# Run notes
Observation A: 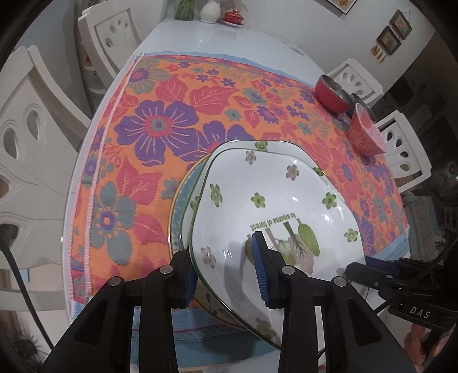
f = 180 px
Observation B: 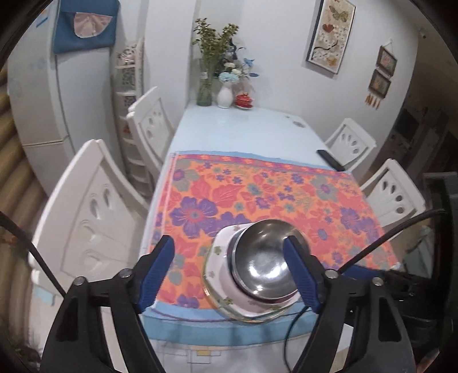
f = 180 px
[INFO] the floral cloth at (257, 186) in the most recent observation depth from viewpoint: 51.2 cm.
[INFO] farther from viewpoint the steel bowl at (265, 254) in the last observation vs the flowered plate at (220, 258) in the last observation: The flowered plate.
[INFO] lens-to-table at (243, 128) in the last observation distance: 79.1 cm.
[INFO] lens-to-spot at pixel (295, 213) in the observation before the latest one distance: 18.0 cm.
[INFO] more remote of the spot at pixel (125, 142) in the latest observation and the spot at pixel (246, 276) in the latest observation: The spot at pixel (125, 142) in the latest observation.
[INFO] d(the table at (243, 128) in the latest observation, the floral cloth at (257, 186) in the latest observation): 39.5 cm.
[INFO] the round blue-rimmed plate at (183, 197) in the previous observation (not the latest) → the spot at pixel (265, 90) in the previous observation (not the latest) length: 29.8 cm.
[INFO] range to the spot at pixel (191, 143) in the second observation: 63.6 cm.
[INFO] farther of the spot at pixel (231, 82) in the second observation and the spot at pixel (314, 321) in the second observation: The spot at pixel (231, 82) in the second observation.
